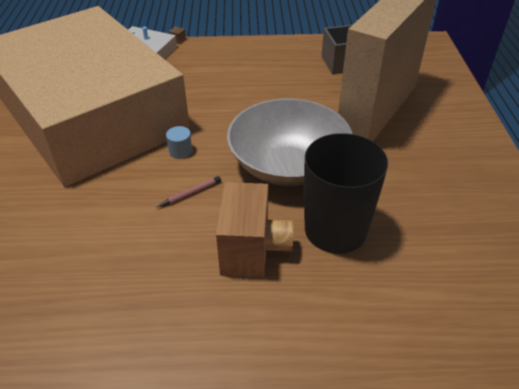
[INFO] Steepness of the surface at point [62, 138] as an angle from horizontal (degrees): 90
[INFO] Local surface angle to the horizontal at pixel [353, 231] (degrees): 86
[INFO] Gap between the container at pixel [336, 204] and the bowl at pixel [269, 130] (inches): 0.3
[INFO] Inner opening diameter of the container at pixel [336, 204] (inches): 3.1
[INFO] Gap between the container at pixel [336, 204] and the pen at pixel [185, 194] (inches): 4.6
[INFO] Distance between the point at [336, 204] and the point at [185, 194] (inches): 7.8
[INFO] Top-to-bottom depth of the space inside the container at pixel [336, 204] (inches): 4.0
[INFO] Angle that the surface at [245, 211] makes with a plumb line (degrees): 90
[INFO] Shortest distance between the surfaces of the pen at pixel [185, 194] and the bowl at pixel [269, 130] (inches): 1.2
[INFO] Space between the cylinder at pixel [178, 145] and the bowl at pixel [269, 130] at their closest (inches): 2.2
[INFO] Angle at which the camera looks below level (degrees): 45
